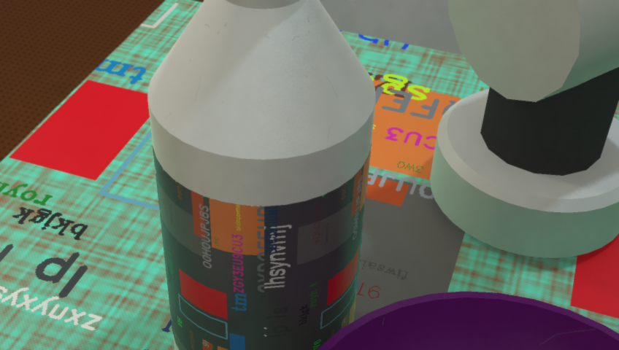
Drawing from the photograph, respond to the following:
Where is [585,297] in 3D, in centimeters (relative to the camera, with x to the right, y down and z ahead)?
(11.7, 5.2, 36.0)

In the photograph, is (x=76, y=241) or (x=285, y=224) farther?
(x=76, y=241)

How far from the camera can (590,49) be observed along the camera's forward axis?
30.3 centimetres

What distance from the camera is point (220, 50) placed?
231 millimetres

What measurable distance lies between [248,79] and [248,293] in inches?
2.90

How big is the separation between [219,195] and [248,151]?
0.062ft

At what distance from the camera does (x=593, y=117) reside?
1.150 ft

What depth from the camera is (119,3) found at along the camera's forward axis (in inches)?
75.11

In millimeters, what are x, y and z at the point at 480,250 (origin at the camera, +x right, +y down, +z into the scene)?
(77, 34, 380)

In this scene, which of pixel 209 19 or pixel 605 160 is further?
pixel 605 160

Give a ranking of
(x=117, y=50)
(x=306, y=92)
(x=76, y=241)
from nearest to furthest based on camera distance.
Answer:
(x=306, y=92) → (x=76, y=241) → (x=117, y=50)

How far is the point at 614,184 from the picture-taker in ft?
1.194

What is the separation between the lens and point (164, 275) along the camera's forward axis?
0.362m

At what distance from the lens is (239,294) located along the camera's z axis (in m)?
0.268

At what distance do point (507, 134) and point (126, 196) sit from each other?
178mm

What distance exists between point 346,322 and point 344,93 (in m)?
0.098

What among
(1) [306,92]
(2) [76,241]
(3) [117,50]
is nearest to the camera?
(1) [306,92]

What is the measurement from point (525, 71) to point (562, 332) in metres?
0.100

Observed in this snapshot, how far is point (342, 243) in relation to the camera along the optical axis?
10.61 inches

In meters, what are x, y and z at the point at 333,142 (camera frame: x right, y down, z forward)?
(0.007, -0.009, 0.238)

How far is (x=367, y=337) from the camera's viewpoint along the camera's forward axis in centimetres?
29.2

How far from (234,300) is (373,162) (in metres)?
0.172
